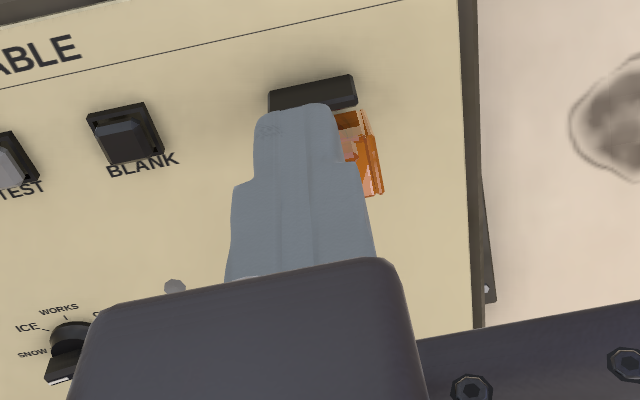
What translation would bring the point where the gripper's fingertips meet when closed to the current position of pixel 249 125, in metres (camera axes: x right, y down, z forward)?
(-0.030, -0.023, 0.123)

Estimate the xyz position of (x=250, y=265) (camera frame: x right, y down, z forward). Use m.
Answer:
(-0.013, 0.012, 0.105)

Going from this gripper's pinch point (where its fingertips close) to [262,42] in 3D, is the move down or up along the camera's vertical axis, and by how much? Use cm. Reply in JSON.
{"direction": "up", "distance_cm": 5.6}

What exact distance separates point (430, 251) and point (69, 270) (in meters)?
0.210

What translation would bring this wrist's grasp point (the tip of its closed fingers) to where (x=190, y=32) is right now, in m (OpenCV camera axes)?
(-0.051, -0.059, 0.092)

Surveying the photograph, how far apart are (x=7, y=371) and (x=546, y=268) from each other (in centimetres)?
38.5

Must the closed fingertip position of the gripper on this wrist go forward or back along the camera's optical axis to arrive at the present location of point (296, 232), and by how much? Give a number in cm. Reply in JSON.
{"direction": "back", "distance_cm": 4.7}

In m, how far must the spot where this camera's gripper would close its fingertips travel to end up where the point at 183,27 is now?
0.121

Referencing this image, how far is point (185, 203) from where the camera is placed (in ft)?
1.014

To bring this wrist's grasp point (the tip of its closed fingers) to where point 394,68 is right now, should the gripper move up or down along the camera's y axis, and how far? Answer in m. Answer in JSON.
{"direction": "up", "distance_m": 0.047}

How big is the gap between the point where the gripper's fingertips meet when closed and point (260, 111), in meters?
0.125

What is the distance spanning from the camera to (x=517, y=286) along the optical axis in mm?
439

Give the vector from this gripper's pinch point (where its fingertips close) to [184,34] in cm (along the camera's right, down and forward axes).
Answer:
(-5.4, -5.8, 9.2)

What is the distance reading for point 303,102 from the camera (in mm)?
255

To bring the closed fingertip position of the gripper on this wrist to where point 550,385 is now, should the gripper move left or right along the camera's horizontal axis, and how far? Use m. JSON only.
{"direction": "right", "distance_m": 0.030}

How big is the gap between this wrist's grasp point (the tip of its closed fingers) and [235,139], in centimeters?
13.4

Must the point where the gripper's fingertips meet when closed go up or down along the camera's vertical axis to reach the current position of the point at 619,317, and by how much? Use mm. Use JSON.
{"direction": "down", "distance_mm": 27}

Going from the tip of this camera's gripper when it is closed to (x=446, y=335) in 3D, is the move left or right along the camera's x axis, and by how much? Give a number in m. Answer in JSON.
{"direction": "right", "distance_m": 0.020}

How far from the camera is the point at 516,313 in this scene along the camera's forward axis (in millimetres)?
447

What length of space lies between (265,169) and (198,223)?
0.198 meters
